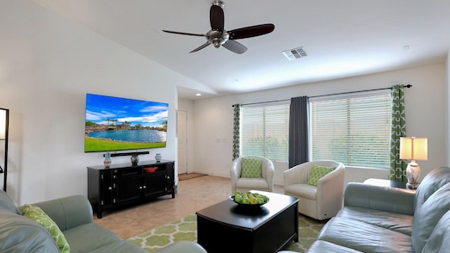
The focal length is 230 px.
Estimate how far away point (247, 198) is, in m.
2.213
